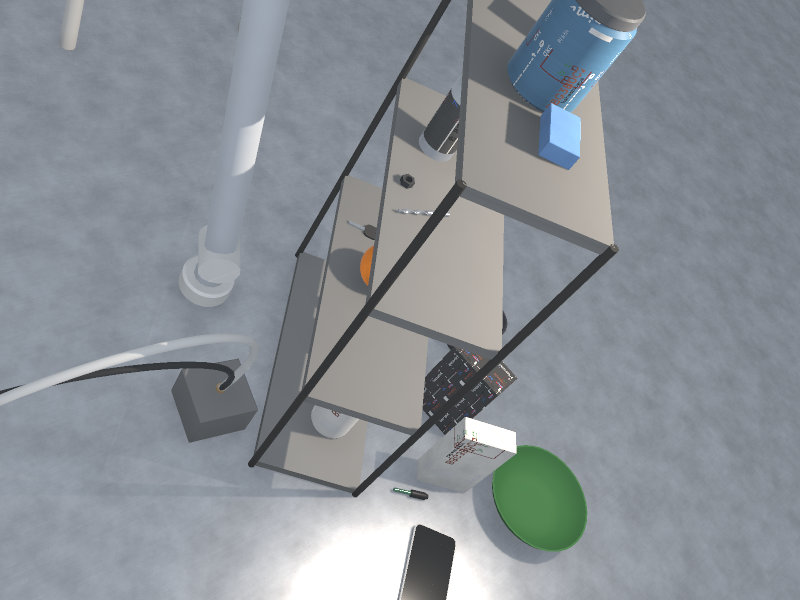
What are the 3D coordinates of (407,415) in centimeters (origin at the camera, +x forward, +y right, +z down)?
(111.5, 1.0, 15.5)

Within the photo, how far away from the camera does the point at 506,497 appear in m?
1.39

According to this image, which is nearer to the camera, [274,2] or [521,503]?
[274,2]

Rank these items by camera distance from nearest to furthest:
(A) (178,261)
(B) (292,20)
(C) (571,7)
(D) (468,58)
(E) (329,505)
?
(C) (571,7) → (D) (468,58) → (E) (329,505) → (A) (178,261) → (B) (292,20)

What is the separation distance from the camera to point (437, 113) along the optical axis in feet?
3.49

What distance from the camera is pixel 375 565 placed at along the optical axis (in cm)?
122.5

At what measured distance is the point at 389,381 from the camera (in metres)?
1.13

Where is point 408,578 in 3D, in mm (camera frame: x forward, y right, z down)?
(1227, 13, 410)

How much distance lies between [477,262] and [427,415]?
1.522 feet

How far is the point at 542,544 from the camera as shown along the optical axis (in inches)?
53.07

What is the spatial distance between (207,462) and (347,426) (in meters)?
0.21

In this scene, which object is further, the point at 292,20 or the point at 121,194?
the point at 292,20

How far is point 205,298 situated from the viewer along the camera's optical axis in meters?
1.32

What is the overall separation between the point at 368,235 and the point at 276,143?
0.45 m

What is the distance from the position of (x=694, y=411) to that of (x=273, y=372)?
910 mm

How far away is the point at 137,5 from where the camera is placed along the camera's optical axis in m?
1.66

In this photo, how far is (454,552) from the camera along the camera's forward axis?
1.28 meters
